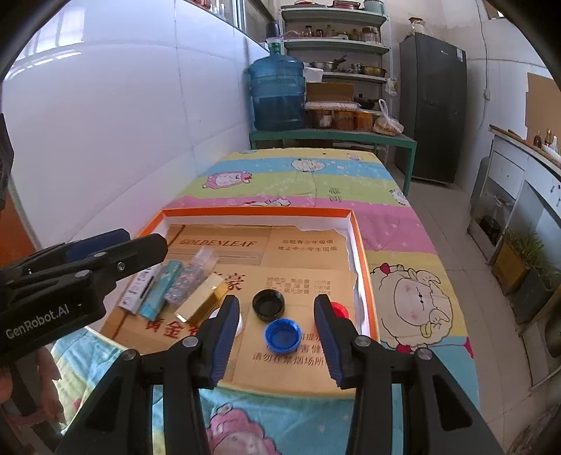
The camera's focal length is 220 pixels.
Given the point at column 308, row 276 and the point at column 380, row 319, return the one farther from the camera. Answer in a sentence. Of the point at column 308, row 276 and the point at column 380, row 319, the one farther from the camera is the point at column 308, row 276.
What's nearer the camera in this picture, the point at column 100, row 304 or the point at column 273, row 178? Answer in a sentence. Comparing how far the point at column 100, row 304 and the point at column 273, row 178 are from the camera, the nearer is the point at column 100, row 304.
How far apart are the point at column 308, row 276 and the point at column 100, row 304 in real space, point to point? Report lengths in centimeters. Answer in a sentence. The real-world distance between the point at column 308, row 276 and the point at column 100, row 304 is approximately 19.8 cm.
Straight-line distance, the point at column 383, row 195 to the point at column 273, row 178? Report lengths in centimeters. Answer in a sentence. distance from the point at column 383, row 195 to the point at column 273, row 178 is roughly 23.9 cm
